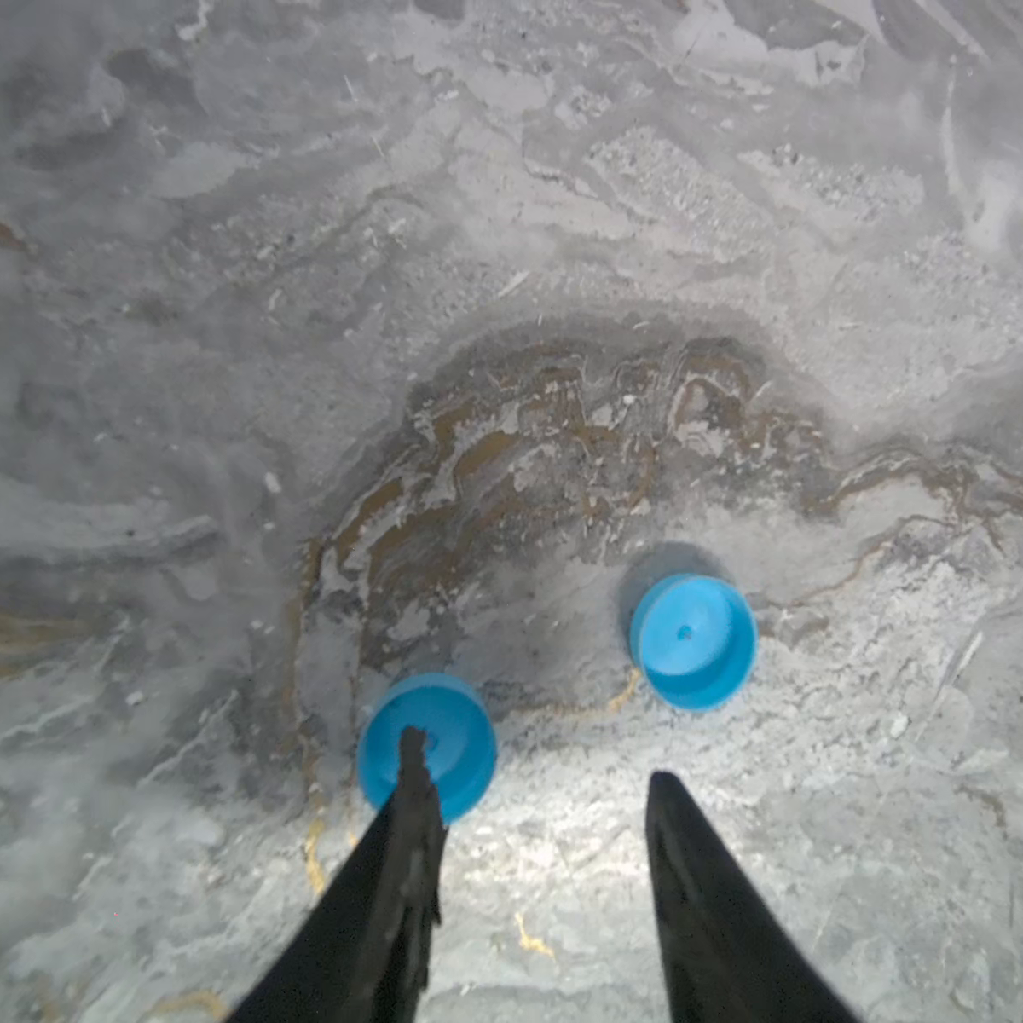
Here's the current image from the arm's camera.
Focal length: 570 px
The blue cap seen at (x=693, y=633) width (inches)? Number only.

1

